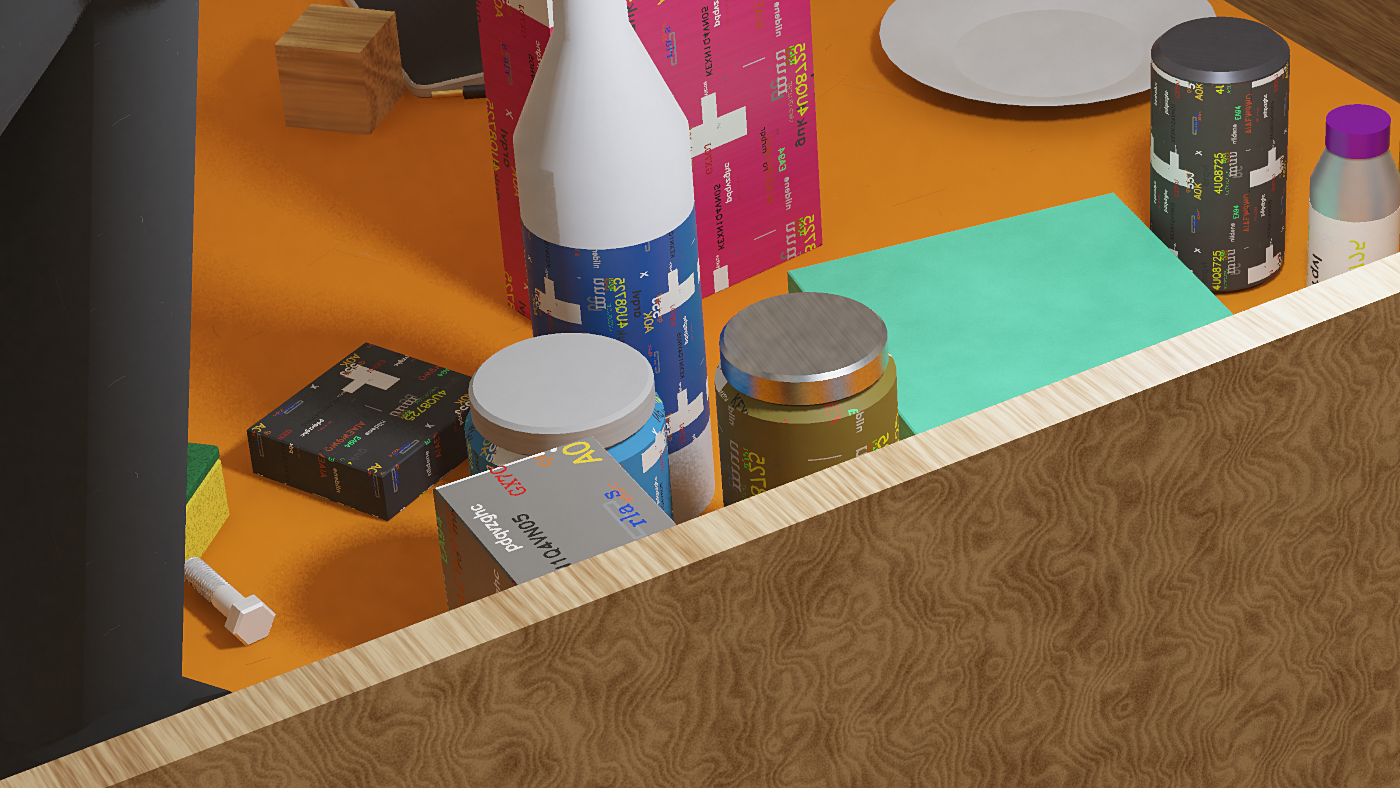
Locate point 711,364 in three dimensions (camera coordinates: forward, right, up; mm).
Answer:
(1725, 6, 14)

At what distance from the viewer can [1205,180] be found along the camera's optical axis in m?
1.71

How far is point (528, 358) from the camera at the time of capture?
1501mm

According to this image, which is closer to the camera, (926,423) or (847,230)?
(926,423)

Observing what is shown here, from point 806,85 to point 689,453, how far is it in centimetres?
25.0

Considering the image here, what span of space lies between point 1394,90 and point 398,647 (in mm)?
2462

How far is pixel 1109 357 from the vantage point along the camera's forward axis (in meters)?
1.65

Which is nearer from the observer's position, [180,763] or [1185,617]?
[180,763]

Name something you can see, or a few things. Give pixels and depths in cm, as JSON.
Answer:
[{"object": "can", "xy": [1220, 149], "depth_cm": 170.2}, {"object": "bolt", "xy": [230, 602], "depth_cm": 155.7}]

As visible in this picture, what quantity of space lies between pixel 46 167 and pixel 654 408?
36.9 cm

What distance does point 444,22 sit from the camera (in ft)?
6.68

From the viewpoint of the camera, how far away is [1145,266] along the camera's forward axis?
1712 mm

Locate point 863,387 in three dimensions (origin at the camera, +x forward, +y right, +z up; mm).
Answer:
(1462, 67, 3)

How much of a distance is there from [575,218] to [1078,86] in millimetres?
496

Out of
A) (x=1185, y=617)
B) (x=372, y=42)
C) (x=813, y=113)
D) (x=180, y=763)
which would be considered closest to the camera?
(x=180, y=763)

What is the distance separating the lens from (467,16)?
204.2cm

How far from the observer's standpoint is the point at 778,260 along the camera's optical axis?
1798 mm

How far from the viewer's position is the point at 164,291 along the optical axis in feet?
4.02
